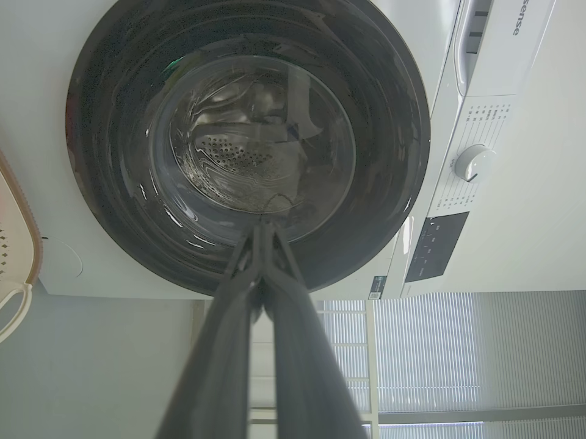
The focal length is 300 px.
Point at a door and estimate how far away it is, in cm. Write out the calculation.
Position in the image: (118, 201)
Endpoints: (68, 147), (428, 147)
Apparent size = 428 - 68 = 360 px
Actual size ≈ 48.5 cm
Depth = focal length · actual size / apparent size = 300 · 48.5 / 360 = 40.4 cm
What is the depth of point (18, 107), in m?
0.413
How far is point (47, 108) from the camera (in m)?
0.413
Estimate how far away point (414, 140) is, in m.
0.385
